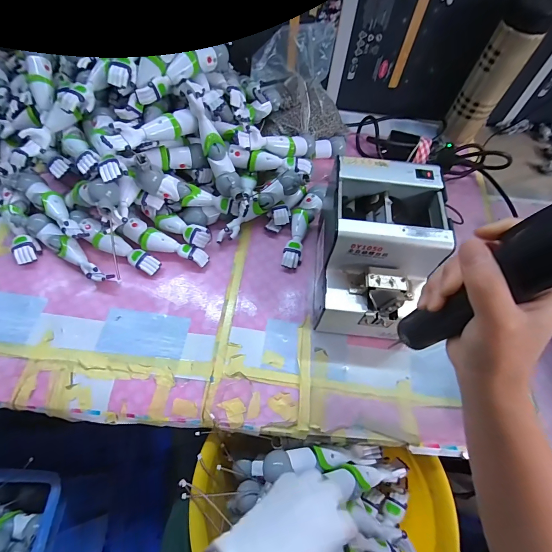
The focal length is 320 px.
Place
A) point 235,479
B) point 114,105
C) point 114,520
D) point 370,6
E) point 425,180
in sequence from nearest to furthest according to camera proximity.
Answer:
point 425,180, point 235,479, point 114,105, point 370,6, point 114,520

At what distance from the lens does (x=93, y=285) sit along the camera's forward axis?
43.7 centimetres

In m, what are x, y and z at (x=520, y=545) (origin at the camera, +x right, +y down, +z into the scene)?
(0.192, 0.211, 0.247)

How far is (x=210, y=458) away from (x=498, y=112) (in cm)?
78.6

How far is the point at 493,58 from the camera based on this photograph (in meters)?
0.483

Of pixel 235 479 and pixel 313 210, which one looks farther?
pixel 313 210

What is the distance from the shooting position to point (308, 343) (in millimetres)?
415

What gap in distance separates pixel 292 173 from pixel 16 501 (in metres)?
0.705

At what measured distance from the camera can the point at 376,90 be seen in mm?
613

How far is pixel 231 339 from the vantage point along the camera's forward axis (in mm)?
410

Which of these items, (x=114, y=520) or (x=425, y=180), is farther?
(x=114, y=520)

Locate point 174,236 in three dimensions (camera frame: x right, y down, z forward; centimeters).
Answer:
(-14.9, -5.7, 46.1)

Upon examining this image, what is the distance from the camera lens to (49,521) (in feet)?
1.468

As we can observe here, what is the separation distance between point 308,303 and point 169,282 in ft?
0.656

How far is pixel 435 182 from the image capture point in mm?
366

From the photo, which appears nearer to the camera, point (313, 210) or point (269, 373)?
point (269, 373)

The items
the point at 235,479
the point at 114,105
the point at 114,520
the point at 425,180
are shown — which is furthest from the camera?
the point at 114,520

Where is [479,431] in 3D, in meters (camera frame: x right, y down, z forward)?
(0.162, 0.124, 0.251)

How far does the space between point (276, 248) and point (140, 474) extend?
2.047 ft

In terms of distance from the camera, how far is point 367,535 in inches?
13.82

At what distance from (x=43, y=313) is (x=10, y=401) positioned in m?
0.109

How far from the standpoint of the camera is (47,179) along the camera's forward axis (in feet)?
1.586

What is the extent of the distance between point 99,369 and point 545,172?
2.643 feet
